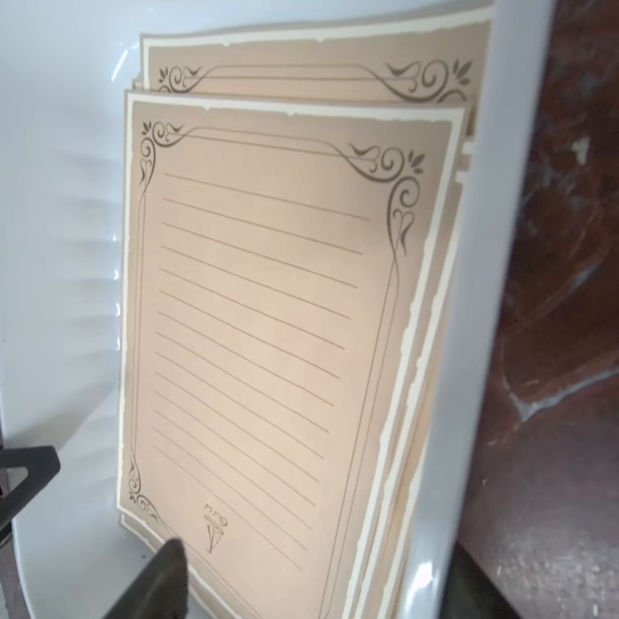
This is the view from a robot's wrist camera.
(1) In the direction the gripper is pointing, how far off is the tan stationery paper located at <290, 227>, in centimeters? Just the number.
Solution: 9.9
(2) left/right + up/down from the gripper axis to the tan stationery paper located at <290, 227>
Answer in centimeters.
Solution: left by 0.8, then up by 4.5
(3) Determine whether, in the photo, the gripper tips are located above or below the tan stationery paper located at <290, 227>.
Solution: below
